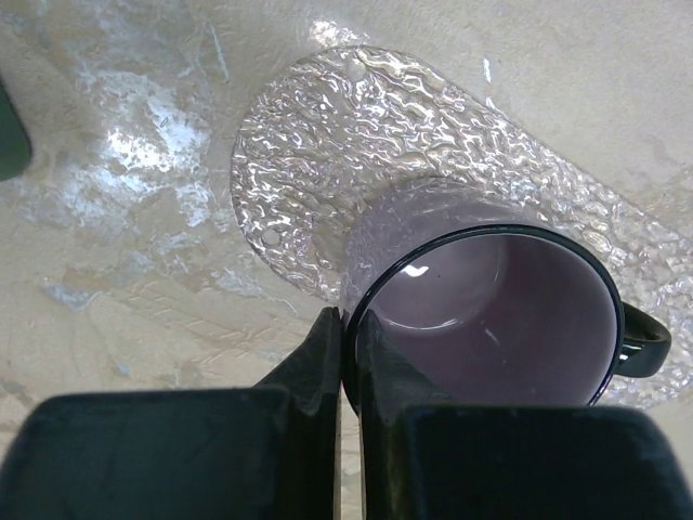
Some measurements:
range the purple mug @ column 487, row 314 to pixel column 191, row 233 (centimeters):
14.6
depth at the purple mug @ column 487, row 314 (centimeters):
20.1
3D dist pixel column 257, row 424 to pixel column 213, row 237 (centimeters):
18.5
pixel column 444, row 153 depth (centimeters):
19.7
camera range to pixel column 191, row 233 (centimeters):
20.4
